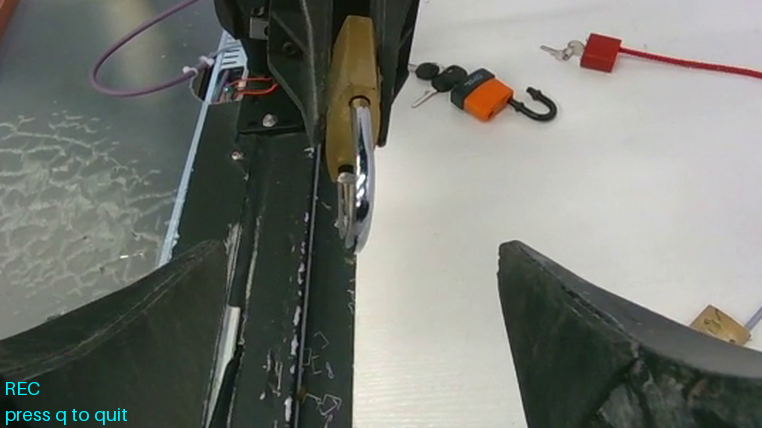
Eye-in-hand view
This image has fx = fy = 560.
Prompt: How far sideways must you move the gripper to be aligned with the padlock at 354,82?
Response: left by 0.3 cm

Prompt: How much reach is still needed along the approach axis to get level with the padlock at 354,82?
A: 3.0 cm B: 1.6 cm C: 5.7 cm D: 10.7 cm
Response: C

